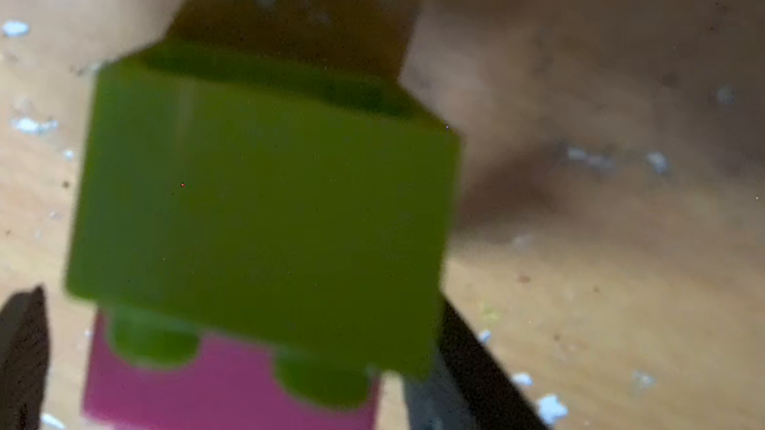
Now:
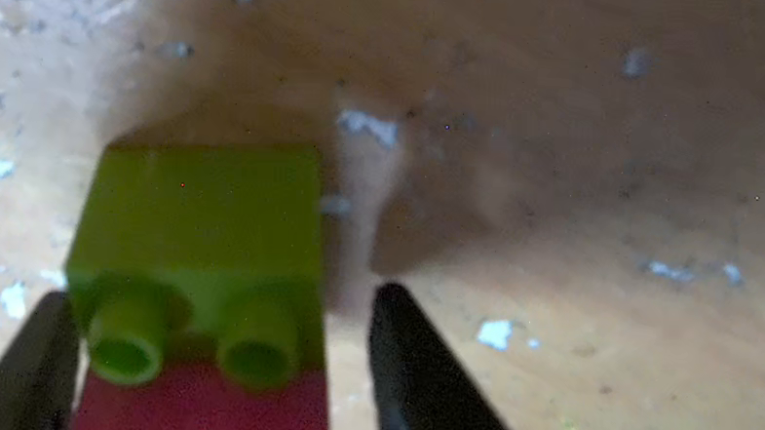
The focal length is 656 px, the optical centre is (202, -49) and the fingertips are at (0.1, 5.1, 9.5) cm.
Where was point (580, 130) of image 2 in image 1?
out of view
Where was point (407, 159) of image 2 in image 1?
[291, 26]
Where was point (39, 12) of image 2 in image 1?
out of view
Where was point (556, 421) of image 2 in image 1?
[475, 307]
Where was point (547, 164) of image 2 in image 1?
[444, 37]
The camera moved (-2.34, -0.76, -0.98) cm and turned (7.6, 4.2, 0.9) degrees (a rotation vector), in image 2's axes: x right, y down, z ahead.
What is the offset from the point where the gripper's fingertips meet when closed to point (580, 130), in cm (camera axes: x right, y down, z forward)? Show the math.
In image 1: out of view, so can't triangulate
Estimated depth ~ 8.6 cm
Right of the camera = (x - centre x) * depth / focal length = (580 - 202) * 8.6 / 656 = 5.0 cm
Down from the camera = (y - centre y) * depth / focal length = (130 - (-49)) * 8.6 / 656 = 2.3 cm
From the fingertips = (right, down, depth) - fingertips = (5.0, 2.3, 8.6) - (0.1, 5.1, 9.5) = (4.9, -2.8, -0.9) cm
Between the fingers? no
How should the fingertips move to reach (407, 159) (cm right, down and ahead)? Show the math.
In image 1: (291, 26)
Lens distortion: small
Corrected for the turn = (291, 26) rotated by (-7.6, -4.2, -0.9) degrees = (246, 114)
Disparity in x = 246 - 407 = -161 px
Pixels from centre = 246 - 202 = 44 px
Depth = (focal length * move right - pixels from centre * move ahead) / disparity = (656 * (-2.34) - 44 * (-0.98)) / (-161) = (-1535.04 - (-43.12)) / (-161) = -1491.92 / (-161) = 9.3 cm
Right of the camera ~ 2.9 cm
Down from the camera ~ 2.8 cm
From the fingertips = (right, down, depth) - fingertips = (2.9, 2.8, 9.3) - (0.1, 5.1, 9.5) = (2.8, -2.3, -0.2) cm
Between the fingers? no
